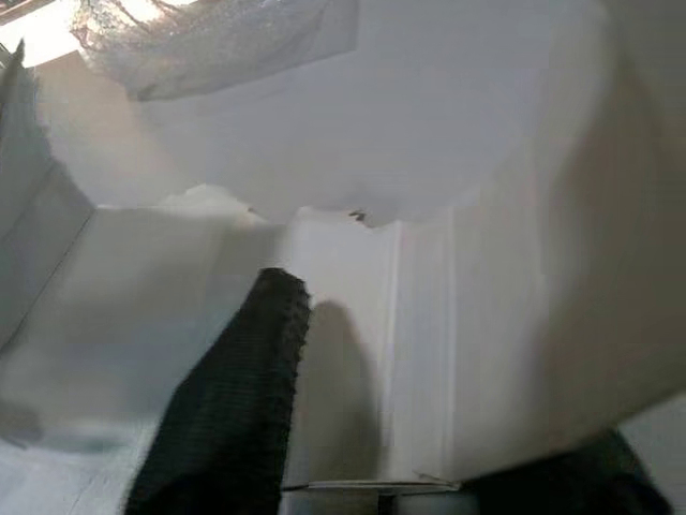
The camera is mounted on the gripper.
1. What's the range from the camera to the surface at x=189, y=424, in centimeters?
6.3
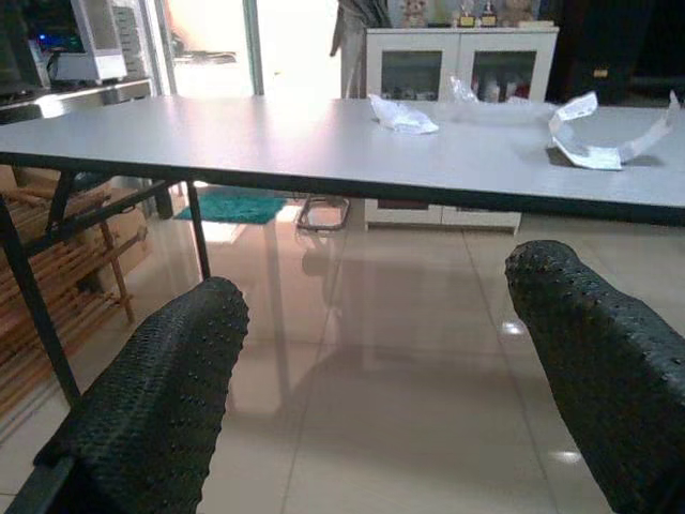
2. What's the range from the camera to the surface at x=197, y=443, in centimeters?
7.2
